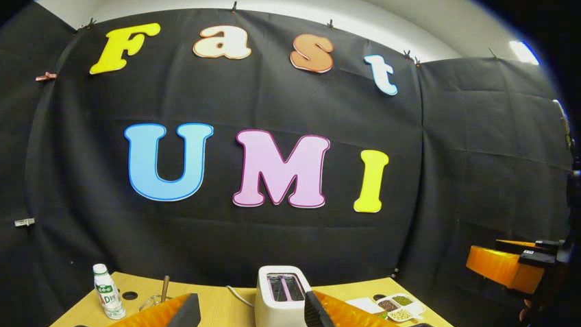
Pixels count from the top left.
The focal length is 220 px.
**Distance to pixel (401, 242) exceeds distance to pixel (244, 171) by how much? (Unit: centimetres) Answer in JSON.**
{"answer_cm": 21.7}

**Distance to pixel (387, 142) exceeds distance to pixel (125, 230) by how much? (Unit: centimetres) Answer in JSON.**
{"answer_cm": 33.2}

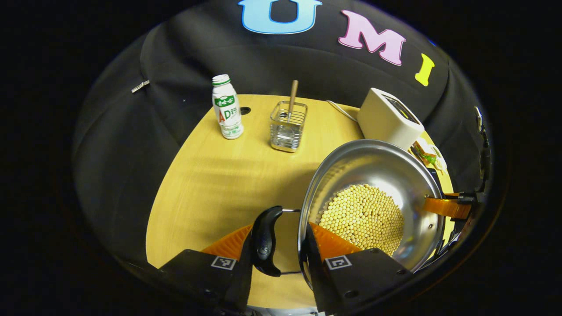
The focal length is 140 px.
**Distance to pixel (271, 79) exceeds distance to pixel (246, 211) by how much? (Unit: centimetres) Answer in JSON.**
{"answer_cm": 28.3}

